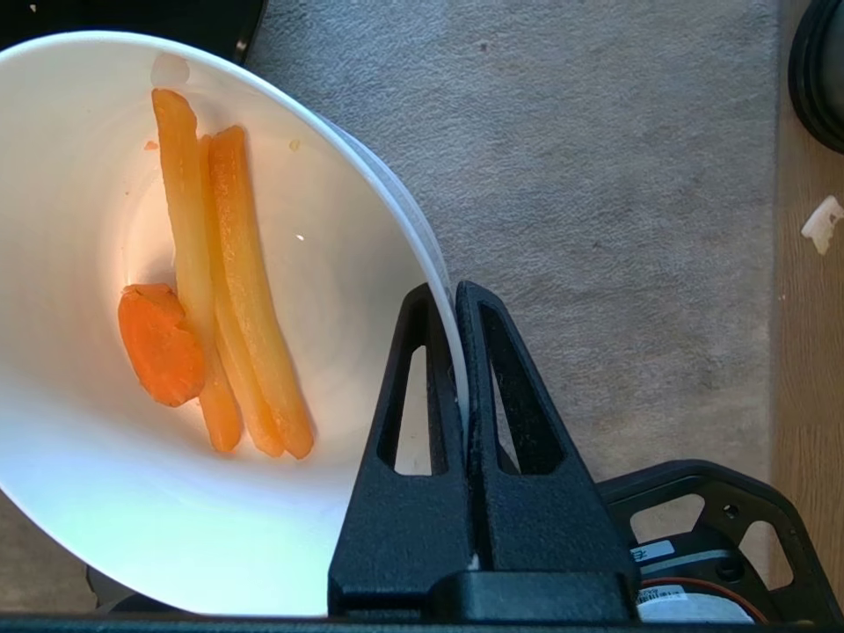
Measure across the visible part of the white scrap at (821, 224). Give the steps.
Real span ~ 5.8 cm
Endpoints: (813, 242), (835, 198)
Apparent span = sqrt((835 - 813)**2 + (242 - 198)**2) = 49 px
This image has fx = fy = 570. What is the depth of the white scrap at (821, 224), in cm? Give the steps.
Distance = focal length * real span / apparent span = 570 * 5.8 / 49 = 67.5 cm
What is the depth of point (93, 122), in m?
0.119
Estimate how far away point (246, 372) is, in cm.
13.8
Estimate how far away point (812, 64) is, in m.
0.631
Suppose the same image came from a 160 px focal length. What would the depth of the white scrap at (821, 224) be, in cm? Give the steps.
Distance = focal length * real span / apparent span = 160 * 5.8 / 49 = 18.9 cm
